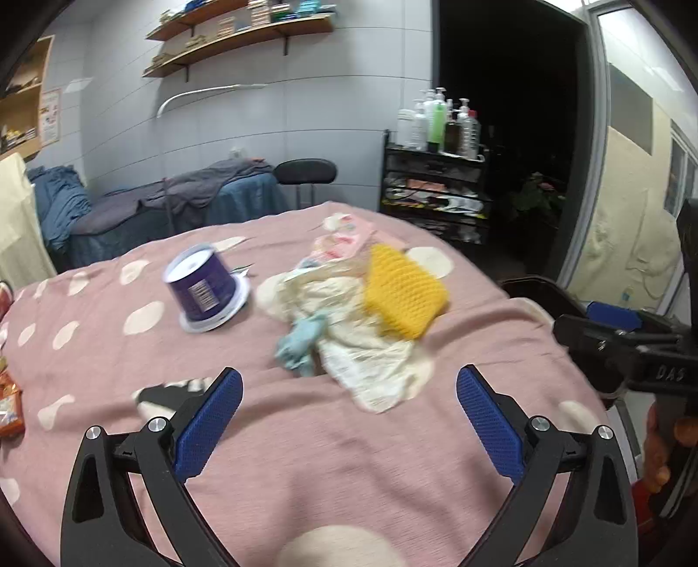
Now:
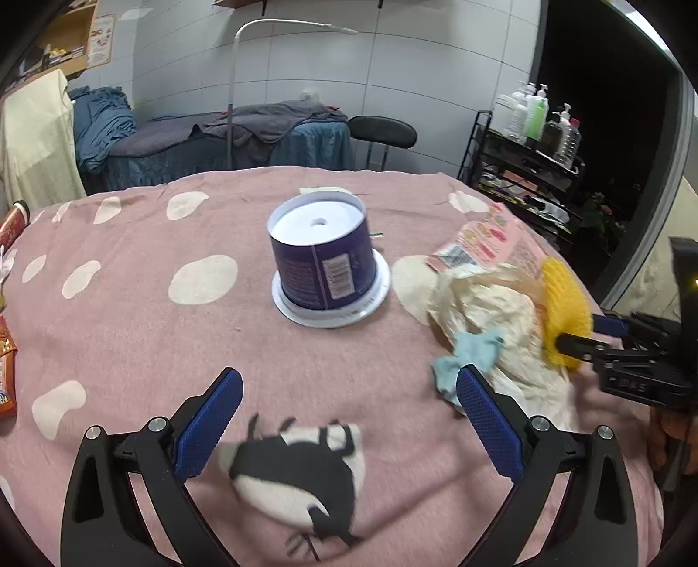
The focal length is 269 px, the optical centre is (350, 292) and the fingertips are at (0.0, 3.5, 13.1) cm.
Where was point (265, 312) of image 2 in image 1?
[176, 329]
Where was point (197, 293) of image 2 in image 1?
[140, 326]
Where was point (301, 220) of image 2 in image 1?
[182, 266]
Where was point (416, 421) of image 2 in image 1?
[250, 378]
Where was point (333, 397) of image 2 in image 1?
[202, 368]
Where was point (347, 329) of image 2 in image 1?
[218, 329]
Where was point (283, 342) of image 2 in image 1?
[182, 343]
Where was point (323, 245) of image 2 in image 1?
[186, 277]
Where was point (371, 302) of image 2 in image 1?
[232, 309]
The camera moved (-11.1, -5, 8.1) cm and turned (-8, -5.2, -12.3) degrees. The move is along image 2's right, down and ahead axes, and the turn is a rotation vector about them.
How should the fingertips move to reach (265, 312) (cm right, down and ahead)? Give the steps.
Same point in image 1: (176, 329)
Lens distortion: too large to triangulate
Depth by eye ≈ 19.1 cm
Right of the camera ≈ -6.3 cm
Down from the camera ≈ 1.4 cm
From the fingertips = (right, down, depth) - fingertips = (-6.3, 1.4, 19.1) - (0.0, 3.5, 13.1) = (-6.3, -2.1, 6.0) cm
If I closed now, would that point be between the fingertips? no
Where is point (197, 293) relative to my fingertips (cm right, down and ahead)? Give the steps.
Same point in image 1: (140, 326)
Lens distortion: too large to triangulate
Depth by eye ≈ 19.9 cm
Right of the camera ≈ -12.8 cm
Down from the camera ≈ 0.1 cm
From the fingertips = (right, down, depth) - fingertips = (-12.8, 0.1, 19.9) - (0.0, 3.5, 13.1) = (-12.8, -3.4, 6.8) cm
If I closed now, would that point be between the fingertips? no
